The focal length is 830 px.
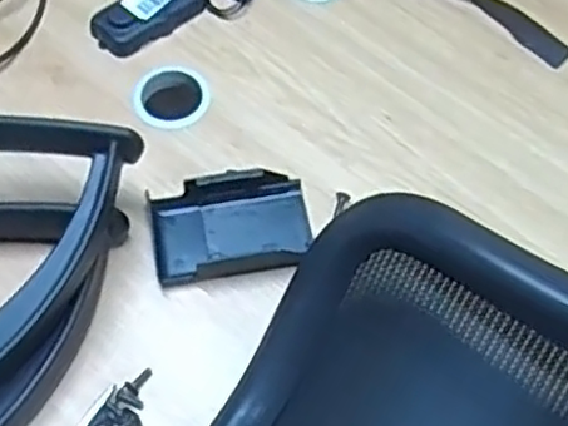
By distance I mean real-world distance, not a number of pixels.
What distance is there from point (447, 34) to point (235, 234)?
0.977ft

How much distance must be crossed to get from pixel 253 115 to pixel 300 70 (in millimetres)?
69

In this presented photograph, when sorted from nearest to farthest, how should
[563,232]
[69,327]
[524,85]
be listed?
[69,327]
[563,232]
[524,85]

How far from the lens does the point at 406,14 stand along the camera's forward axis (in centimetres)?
81.4

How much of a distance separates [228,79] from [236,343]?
0.856 feet

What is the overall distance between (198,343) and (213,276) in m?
0.05

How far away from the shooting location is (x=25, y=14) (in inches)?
31.56

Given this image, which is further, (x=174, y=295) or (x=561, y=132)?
(x=561, y=132)

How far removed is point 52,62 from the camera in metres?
0.77

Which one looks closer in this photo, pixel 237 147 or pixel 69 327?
pixel 69 327

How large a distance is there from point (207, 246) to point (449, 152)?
230 millimetres

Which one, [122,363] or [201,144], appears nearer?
[122,363]

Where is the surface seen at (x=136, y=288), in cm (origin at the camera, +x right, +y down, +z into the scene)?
(-11.7, 6.0, 65.8)

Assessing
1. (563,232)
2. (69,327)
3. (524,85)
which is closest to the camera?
(69,327)

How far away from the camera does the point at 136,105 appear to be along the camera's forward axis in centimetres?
75.0

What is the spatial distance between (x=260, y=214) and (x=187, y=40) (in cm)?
19.9

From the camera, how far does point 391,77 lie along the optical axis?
0.78m

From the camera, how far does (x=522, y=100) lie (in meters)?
0.76

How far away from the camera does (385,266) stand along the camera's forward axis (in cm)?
62.7

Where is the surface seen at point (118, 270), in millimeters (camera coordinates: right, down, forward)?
(-133, 46, 666)

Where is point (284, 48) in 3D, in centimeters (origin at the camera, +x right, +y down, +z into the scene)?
(0.0, -15.7, 79.3)

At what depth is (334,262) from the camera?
1.894 feet

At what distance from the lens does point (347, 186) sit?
0.71 m
